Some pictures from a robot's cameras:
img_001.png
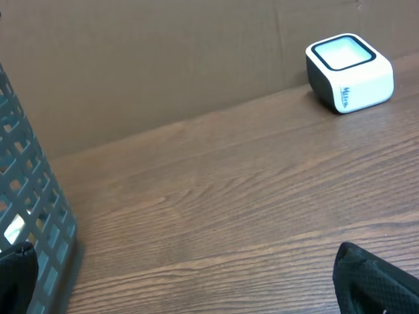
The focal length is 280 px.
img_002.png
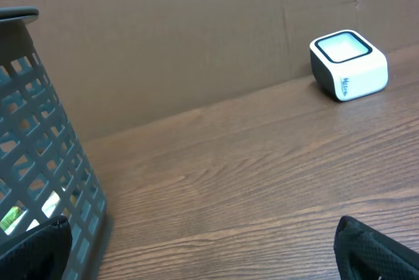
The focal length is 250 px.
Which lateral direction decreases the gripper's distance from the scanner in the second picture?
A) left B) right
B)

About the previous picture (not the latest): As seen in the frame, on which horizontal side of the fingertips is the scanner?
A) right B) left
A)

